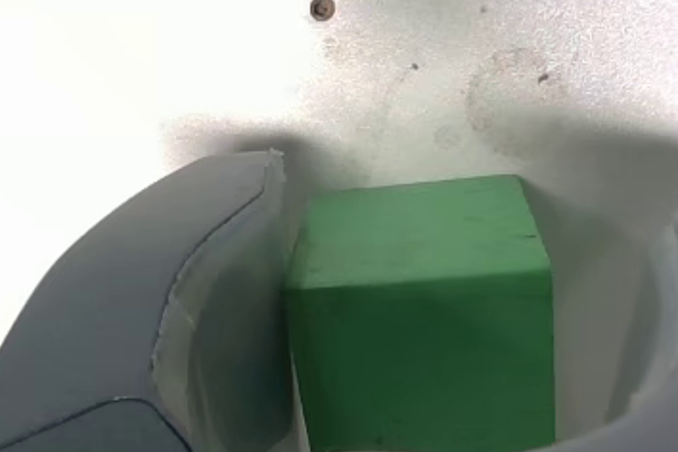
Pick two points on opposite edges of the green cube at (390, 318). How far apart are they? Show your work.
Physical size ≈ 3.9 cm
Edges: (290, 322), (552, 314)
Size in pixels = √((552 − 290)² + (322 − 314)²) = 262 px
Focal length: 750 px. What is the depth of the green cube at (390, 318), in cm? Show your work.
Depth = focal length × physical size / size in pixels = 750 × 3.9 / 262 = 11.2 cm
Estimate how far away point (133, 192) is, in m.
0.16
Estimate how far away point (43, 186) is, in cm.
16.2
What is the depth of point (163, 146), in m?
0.15
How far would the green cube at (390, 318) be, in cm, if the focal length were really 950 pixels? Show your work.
Depth = focal length × physical size / size in pixels = 950 × 3.9 / 262 = 14.1 cm
